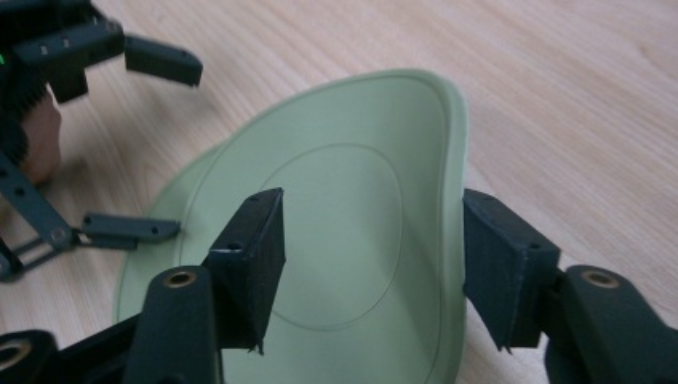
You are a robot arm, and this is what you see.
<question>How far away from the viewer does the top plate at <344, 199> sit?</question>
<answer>15.6 cm</answer>
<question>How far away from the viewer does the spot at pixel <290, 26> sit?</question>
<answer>23.3 cm</answer>
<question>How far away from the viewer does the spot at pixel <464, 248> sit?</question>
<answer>9.5 cm</answer>
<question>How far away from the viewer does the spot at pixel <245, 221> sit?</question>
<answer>8.1 cm</answer>
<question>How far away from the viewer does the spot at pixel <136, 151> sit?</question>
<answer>22.9 cm</answer>
